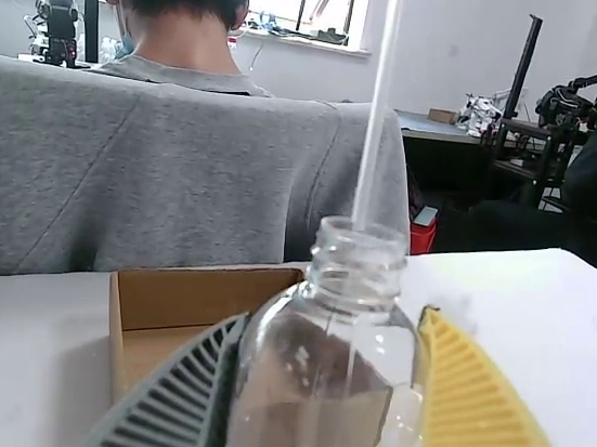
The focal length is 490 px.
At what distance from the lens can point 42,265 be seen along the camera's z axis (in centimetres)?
46.7

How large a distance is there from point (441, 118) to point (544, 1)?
1080 mm

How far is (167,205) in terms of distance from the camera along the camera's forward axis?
477mm

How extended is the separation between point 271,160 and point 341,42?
7.629 feet

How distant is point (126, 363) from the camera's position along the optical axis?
14.66 inches

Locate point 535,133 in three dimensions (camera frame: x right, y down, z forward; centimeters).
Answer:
(93.6, -35.5, 191.9)

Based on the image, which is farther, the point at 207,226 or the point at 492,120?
the point at 492,120

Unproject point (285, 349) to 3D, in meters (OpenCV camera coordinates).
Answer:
(-0.003, 0.027, 0.106)

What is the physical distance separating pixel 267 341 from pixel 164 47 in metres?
0.57

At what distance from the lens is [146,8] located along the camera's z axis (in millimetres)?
601

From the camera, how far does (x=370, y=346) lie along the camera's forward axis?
0.343 feet

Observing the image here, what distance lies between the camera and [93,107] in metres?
0.42

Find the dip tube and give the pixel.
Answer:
[375,103]

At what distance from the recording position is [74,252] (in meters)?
0.48

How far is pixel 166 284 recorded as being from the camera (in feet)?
1.34

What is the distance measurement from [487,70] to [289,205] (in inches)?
108.46

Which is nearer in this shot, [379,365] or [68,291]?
[379,365]
